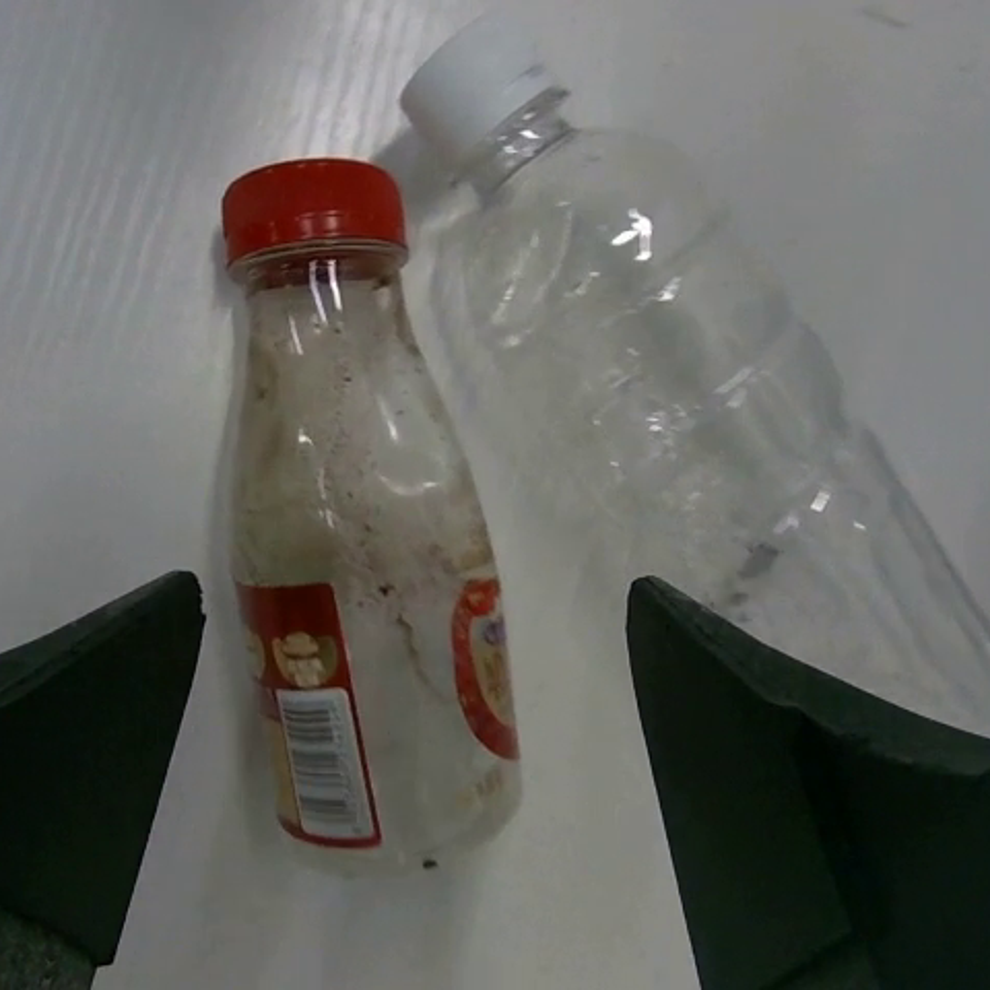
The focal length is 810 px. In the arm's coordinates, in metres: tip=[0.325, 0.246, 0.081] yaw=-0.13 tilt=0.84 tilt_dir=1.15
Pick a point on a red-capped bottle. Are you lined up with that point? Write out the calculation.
Red-capped bottle: pixel (364, 599)
Going straight down, the gripper lands at: (383, 573)
Offset right in the picture ≈ -0.004 m
Offset up in the picture ≈ -0.005 m
Picture right, in the arm's axes = (cos(yaw), sin(yaw)) = (cos(-0.13), sin(-0.13)) = (0.992, -0.130)
Picture up, in the arm's axes = (-sin(yaw), cos(yaw)) = (0.130, 0.992)
Move = offset right × picture right + offset up × picture up = -0.004 × (0.992, -0.130) + (-0.005) × (0.130, 0.992) = (-0.005, -0.004) m
Target = tip + move = (0.325, 0.246) + (-0.005, -0.004) = (0.320, 0.242) m
Length of the move = √((-0.005)² + (-0.004)²) = 0.006 m
Lined up (within 0.02 m)? 0.006 < 0.02, so yes
